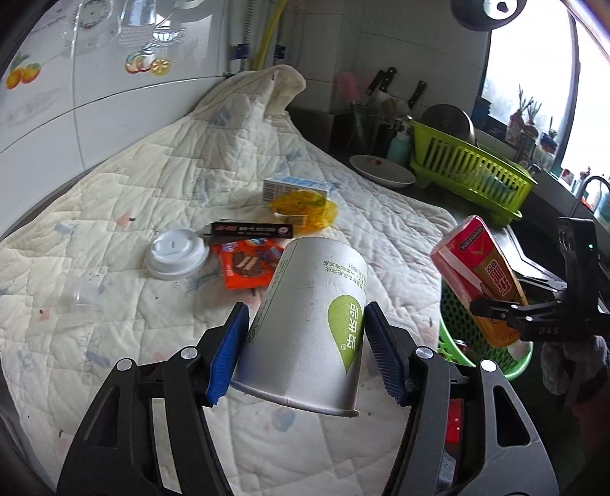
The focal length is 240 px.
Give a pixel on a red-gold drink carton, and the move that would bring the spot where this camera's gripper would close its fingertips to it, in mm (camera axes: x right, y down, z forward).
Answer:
(479,275), offset (163, -8, 48)

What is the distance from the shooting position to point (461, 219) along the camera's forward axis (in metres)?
0.500

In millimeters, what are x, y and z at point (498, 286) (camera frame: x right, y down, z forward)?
(184, 38, 168)

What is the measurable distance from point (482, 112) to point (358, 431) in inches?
40.94

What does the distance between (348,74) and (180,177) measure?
1.950 ft

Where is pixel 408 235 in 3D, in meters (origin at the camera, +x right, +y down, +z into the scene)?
(0.180, -0.020, 0.390)

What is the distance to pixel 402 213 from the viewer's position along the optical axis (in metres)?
0.451

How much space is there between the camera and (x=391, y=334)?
0.286ft

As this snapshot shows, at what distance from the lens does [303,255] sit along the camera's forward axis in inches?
4.77

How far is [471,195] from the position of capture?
537mm

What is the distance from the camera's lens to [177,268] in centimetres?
25.8

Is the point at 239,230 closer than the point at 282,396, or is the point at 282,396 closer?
the point at 282,396

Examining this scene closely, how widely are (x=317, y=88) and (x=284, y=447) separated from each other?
0.831 metres

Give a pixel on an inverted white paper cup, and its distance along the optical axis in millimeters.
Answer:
(311, 324), 91 millimeters

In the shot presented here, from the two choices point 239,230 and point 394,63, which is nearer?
point 239,230

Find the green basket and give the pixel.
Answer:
(477, 343)

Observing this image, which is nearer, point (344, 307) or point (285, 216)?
point (344, 307)

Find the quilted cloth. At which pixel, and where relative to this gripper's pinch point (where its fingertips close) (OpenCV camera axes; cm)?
(152, 183), offset (-27.0, -14.5, 20.6)

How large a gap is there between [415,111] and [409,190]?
1.372ft

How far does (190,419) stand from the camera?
43 millimetres

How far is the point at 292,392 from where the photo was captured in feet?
0.232
